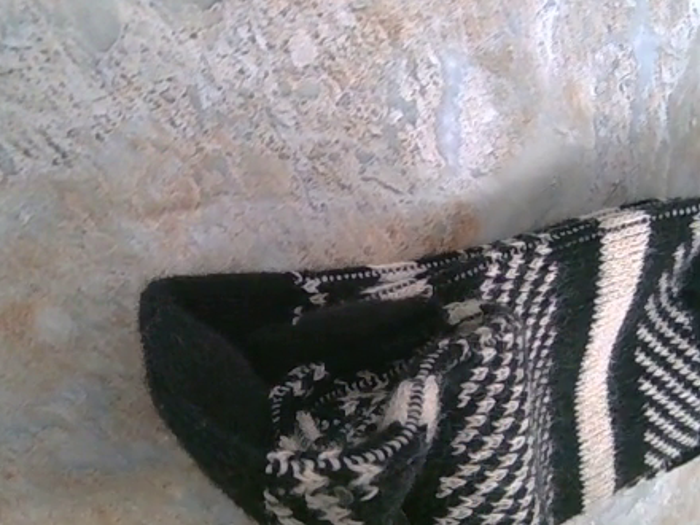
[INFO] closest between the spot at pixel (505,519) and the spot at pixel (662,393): The spot at pixel (505,519).
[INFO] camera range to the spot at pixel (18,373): 86 millimeters.
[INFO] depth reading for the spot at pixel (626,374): 141 millimeters.
